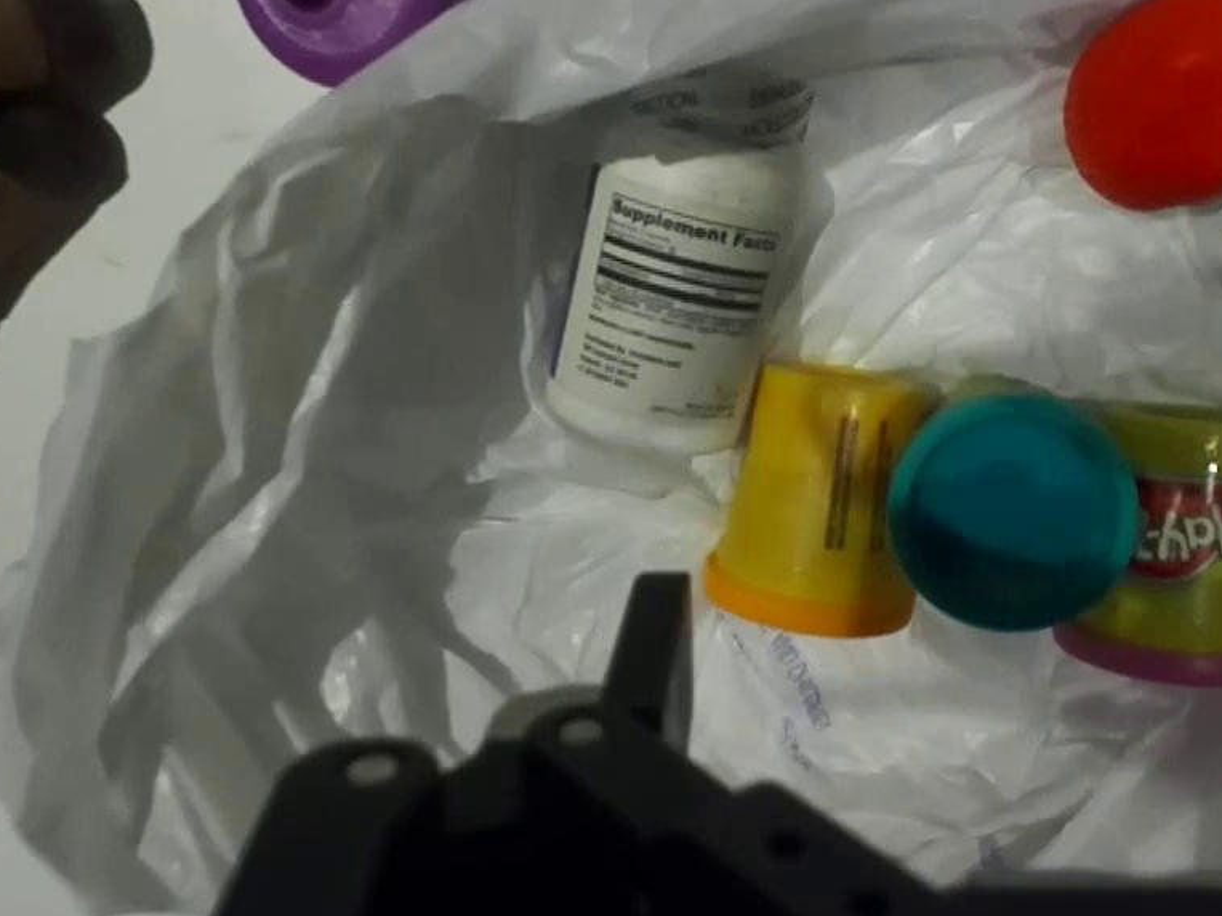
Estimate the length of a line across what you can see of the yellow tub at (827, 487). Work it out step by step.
Physical span ≈ 5.9 cm
Edge pixels: (804, 634), (833, 366)
Apparent span = √((833 − 804)² + (634 − 366)²) = 270 px
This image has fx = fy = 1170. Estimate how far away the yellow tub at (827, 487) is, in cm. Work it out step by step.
Depth = focal length × physical span / apparent span = 1170 × 5.9 / 270 = 25.6 cm
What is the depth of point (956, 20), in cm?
24.7
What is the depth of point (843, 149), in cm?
27.3
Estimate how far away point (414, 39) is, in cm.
18.6
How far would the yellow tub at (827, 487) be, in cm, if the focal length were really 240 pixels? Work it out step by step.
Depth = focal length × physical span / apparent span = 240 × 5.9 / 270 = 5.2 cm
